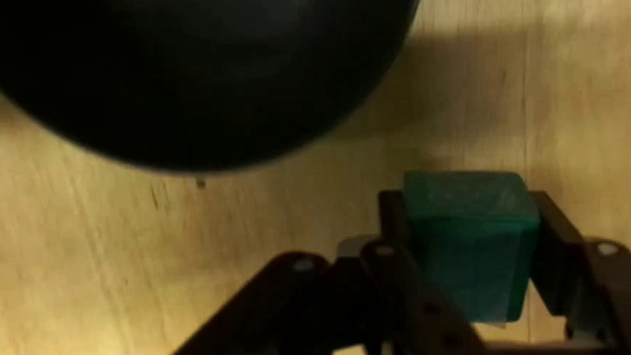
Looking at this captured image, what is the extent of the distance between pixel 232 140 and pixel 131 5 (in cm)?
8.5

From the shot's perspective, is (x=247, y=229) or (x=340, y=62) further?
(x=247, y=229)

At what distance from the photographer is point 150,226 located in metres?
0.297

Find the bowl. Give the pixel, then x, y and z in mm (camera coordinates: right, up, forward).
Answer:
(200, 69), at (-57, 53, 274)

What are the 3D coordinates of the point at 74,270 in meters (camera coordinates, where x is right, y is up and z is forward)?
(-0.131, -0.052, 0.302)

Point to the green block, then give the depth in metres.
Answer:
(471, 257), 0.147 metres

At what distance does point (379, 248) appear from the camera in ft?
0.407

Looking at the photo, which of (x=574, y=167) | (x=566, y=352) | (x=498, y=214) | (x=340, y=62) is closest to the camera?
(x=566, y=352)

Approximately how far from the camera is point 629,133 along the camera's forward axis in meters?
0.274

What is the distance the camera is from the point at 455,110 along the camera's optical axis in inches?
10.91

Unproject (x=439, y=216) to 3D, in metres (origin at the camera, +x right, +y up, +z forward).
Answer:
(0.035, -0.011, 0.144)

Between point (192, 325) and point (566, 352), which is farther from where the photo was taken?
point (192, 325)

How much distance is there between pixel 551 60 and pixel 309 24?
128 millimetres

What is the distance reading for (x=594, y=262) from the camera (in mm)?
115

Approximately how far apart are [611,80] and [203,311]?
259 millimetres

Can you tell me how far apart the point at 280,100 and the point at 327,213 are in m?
0.068

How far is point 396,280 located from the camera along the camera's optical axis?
10.7cm

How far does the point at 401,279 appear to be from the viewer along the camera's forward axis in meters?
0.108

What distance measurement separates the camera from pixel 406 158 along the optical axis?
28.3 centimetres
